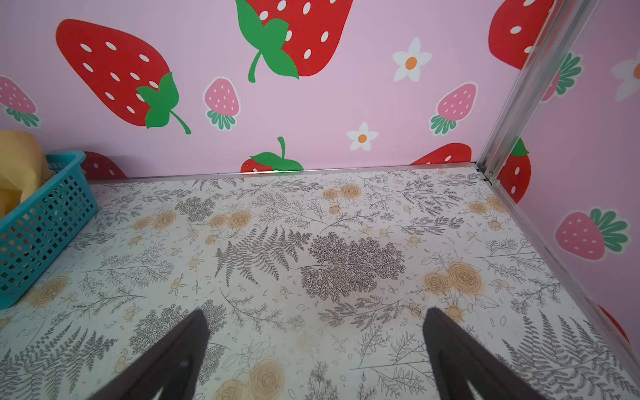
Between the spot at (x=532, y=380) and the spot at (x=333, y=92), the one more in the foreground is the spot at (x=532, y=380).
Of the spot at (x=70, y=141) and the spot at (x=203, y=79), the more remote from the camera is the spot at (x=70, y=141).
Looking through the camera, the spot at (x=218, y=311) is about 303 mm away.
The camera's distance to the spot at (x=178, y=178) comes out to 517 mm.
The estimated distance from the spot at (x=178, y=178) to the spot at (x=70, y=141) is 241 mm.
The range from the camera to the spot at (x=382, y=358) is 255 mm.
